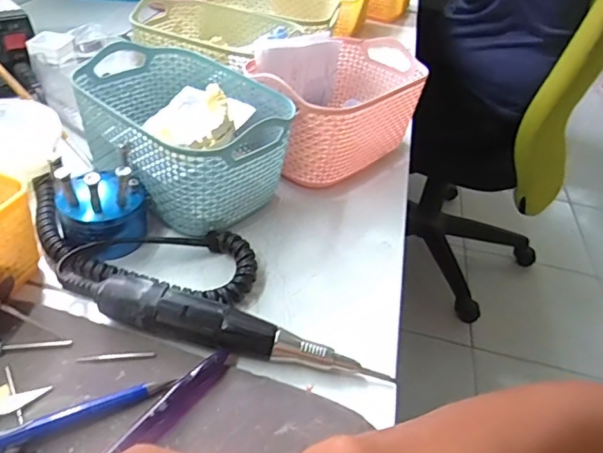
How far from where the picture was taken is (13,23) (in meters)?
0.47

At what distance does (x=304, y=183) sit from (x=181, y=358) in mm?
196

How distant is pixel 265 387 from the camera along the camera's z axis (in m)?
0.29

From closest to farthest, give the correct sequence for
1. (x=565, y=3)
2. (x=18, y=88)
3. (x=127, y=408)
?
(x=127, y=408)
(x=18, y=88)
(x=565, y=3)

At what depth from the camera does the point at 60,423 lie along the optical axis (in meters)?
0.26

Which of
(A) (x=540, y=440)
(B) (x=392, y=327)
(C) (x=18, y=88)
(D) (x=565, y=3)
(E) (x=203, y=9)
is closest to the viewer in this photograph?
(A) (x=540, y=440)

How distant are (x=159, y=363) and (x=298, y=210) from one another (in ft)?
0.59

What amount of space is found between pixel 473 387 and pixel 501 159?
60.4cm

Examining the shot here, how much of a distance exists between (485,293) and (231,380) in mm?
1412

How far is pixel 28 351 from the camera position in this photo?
0.936 feet

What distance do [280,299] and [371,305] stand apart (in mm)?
62

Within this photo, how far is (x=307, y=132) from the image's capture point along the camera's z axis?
0.40 metres

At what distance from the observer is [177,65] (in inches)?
17.71

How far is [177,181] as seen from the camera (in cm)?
34.2

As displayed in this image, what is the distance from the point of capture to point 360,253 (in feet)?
1.28

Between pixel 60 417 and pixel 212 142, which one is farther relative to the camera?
pixel 212 142

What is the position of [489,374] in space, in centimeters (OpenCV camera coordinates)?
(49.4, 38.8, 141.0)

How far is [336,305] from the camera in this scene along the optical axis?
13.78 inches

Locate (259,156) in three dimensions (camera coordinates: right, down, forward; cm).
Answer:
(-3.0, -5.0, 36.5)

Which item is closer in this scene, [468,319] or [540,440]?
[540,440]

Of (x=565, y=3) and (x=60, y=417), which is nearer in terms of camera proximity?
(x=60, y=417)

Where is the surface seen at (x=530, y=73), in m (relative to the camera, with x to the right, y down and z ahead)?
(0.500, -0.337, 1.126)

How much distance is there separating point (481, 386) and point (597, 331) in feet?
1.37
